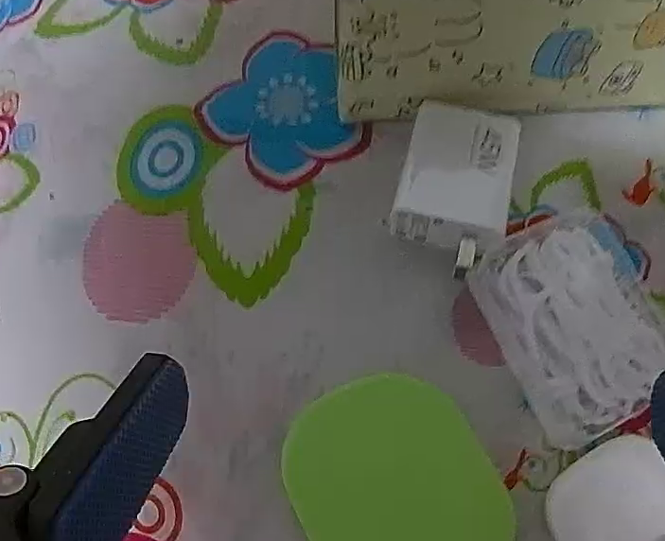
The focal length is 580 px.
Does the gap between the lens and the surface at (259, 437) exceed 9 centimetres?

Yes.

What is the distance between the surface at (523, 292) and the patterned box at pixel (533, 28), measured point to point? Tell me briefly.

Best guess: 10.5 centimetres.

Measure how far the surface at (1, 375) and the surface at (647, 143) are from each other. Answer in a sentence.

My estimate is 32.9 centimetres.

Please report the distance between the lens and the surface at (523, 292). Tell me briefly.

Roughly 21.8 centimetres from the viewpoint.

Which is further into the scene, the surface at (647, 143) or the patterned box at pixel (533, 28)? Answer in a sentence.

I'd go with the surface at (647, 143).

